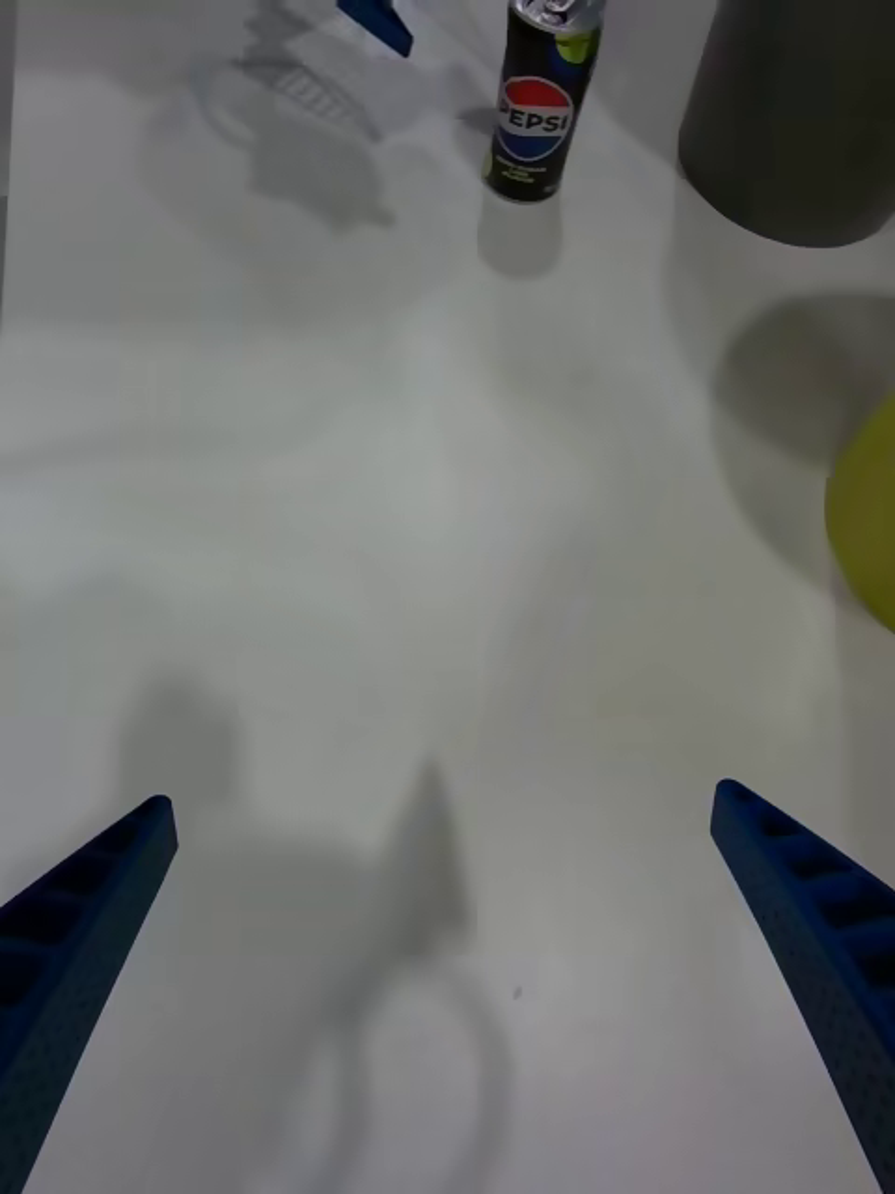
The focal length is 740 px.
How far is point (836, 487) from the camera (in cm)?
39.5
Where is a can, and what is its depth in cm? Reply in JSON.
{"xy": [532, 101], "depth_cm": 40.7}
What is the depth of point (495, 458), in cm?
38.5
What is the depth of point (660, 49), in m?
0.555
